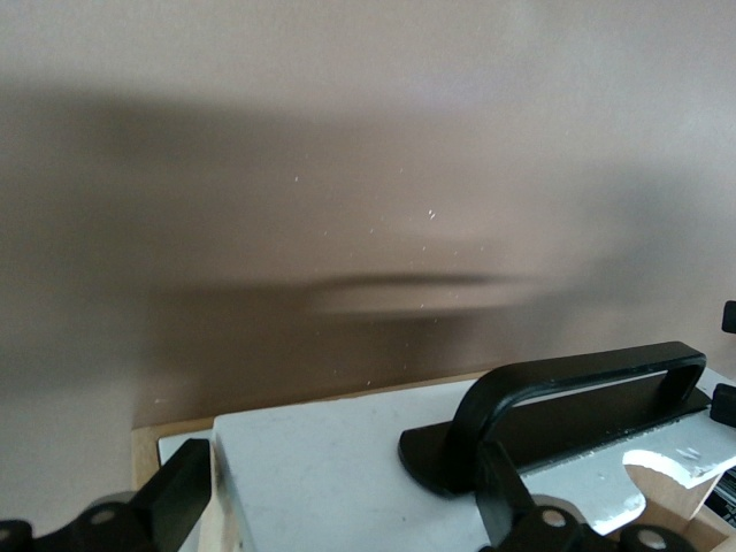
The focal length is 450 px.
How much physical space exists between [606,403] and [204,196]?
225 mm

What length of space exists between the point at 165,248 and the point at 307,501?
153mm

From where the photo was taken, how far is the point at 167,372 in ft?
0.87

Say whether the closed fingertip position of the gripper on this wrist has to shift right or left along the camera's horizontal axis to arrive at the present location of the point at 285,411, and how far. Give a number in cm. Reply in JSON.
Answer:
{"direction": "left", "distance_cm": 2.3}

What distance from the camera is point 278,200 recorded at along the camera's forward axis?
251 mm

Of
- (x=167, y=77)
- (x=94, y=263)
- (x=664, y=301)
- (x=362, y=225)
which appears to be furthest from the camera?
(x=664, y=301)

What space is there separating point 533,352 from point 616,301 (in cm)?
12.6

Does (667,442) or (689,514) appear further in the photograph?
(689,514)

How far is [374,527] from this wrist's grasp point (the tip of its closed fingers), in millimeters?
31

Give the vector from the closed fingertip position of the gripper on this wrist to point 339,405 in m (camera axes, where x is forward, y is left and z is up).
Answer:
(0.020, 0.003, 0.011)

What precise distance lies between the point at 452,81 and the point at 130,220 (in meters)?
0.20

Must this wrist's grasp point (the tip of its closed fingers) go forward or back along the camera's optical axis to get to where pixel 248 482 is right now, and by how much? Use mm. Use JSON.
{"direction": "back", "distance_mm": 22}

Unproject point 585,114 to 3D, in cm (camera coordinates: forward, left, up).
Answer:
(34.2, -16.6, 12.9)

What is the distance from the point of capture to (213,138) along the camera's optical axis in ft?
0.72

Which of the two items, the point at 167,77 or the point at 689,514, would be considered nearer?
the point at 167,77

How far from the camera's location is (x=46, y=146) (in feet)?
0.62

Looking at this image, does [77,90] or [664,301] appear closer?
[77,90]

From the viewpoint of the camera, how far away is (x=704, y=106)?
0.42m

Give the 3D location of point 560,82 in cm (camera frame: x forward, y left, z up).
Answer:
(31.5, -13.5, 14.2)

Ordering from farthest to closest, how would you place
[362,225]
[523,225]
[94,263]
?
[523,225], [362,225], [94,263]

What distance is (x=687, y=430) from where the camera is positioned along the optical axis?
22.5 cm

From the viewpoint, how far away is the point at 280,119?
231mm

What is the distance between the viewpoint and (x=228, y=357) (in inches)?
11.06

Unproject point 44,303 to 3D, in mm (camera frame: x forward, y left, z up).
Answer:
(215, 159, -11)

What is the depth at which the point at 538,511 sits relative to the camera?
0.11 m

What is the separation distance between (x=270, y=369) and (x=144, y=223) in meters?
0.13

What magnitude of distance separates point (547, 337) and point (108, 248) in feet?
1.32
